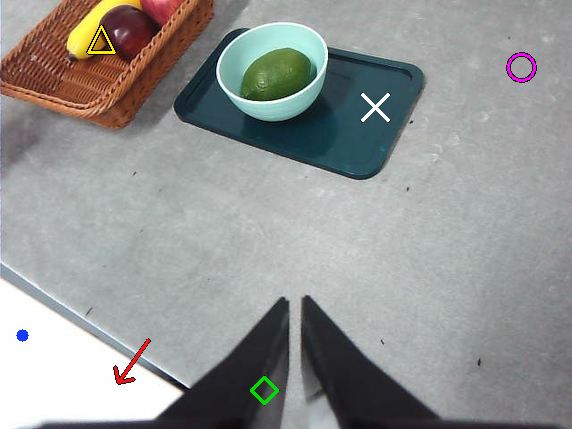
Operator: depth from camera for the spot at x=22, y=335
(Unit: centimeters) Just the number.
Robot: 38.5
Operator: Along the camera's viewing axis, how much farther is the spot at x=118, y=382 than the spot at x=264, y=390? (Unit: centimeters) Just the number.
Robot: 27.2
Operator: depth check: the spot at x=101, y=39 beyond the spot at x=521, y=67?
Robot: Yes.
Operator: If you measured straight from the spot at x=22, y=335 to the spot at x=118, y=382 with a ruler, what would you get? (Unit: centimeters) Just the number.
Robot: 11.6
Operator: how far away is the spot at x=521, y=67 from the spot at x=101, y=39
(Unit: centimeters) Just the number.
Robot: 51.7
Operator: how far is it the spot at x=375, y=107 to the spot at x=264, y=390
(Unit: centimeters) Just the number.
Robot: 41.5
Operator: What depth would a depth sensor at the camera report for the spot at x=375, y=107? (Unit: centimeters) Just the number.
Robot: 45.2
